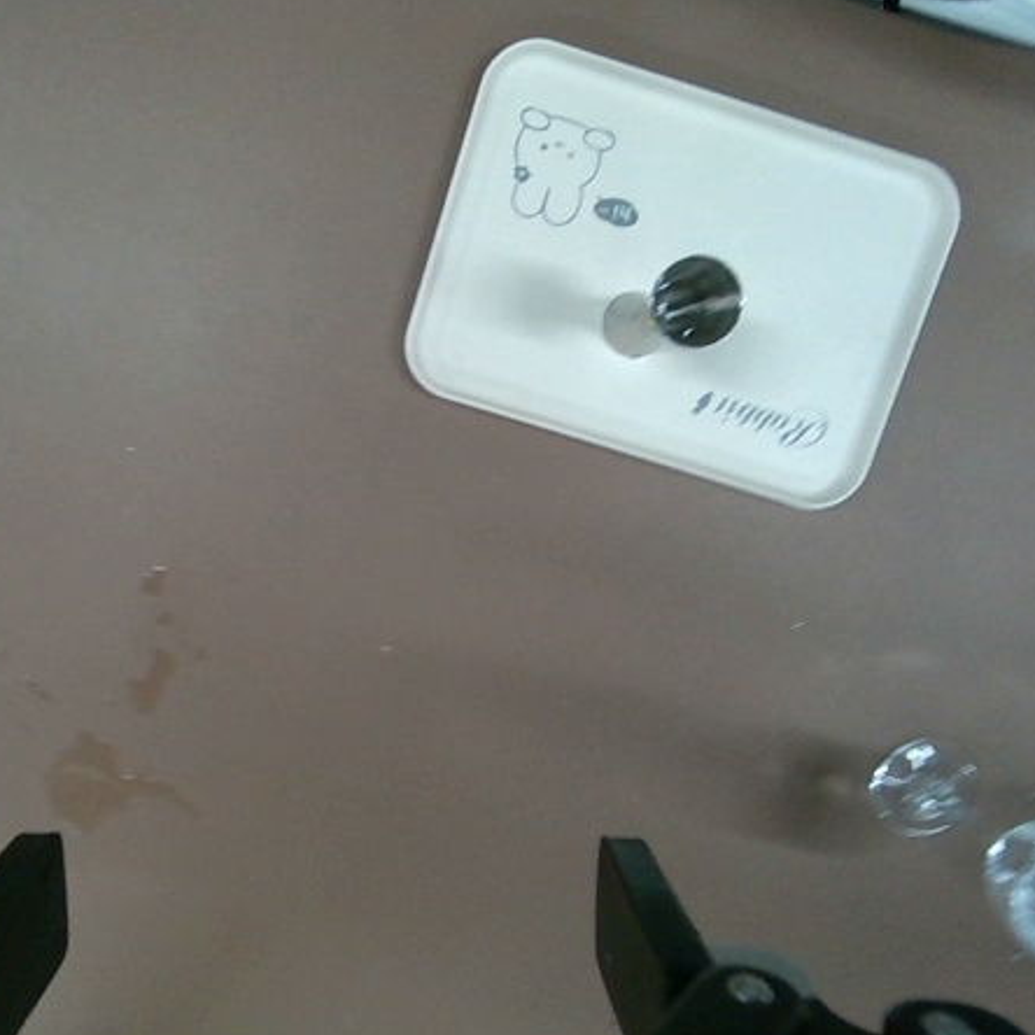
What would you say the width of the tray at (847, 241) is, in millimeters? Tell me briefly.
Width-wise, the tray at (847, 241) comes in at 313 millimeters.
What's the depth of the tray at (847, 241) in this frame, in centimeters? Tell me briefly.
From the lens, the tray at (847, 241) is about 56.3 centimeters away.
